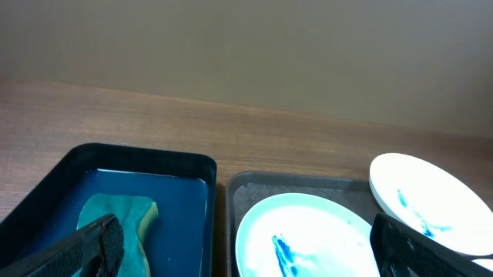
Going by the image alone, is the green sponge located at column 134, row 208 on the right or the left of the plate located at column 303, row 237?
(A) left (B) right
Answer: (A) left
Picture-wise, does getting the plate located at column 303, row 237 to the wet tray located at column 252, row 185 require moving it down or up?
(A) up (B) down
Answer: (A) up
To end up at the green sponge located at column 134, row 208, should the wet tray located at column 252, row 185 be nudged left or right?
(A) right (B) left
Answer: (B) left
